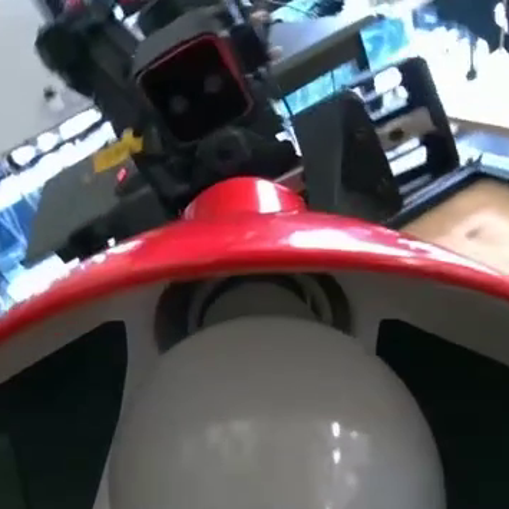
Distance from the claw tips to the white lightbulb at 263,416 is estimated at 0.047 meters.
